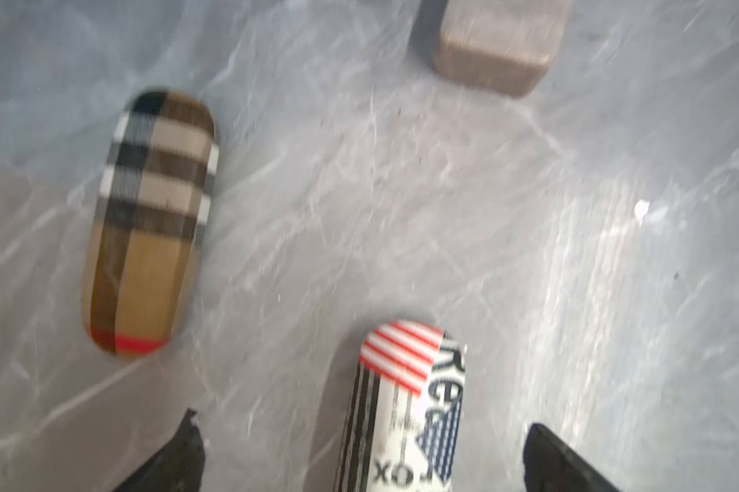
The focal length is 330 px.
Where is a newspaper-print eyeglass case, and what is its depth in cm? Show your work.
Location: (394, 441)
Edge pixels: (342, 434), (454, 453)
Size in the image = sqrt((454 - 342)**2 + (453 - 434)**2) = 114 px
Physical size ~ 5.9 cm
Depth = focal length * physical size / size in the image = 330 * 5.9 / 114 = 17.1 cm
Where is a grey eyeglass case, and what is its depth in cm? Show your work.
Location: (503, 28)
Edge pixels: (446, 6), (563, 36)
Size in the image = sqrt((563 - 446)**2 + (36 - 6)**2) = 121 px
Physical size ~ 6.6 cm
Depth = focal length * physical size / size in the image = 330 * 6.6 / 121 = 18.0 cm
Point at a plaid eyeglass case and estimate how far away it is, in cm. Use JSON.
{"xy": [149, 221], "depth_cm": 19.7}
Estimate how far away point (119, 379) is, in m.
0.231
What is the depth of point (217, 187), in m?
0.232
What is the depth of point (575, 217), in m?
0.200
